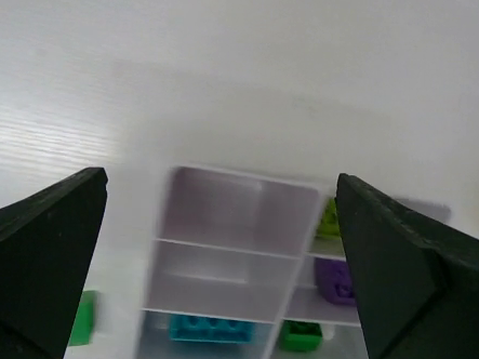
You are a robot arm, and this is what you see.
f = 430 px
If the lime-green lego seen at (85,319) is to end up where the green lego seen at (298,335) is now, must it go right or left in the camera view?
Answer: Right
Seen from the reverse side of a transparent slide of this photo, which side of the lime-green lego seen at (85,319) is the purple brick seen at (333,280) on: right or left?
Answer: Left
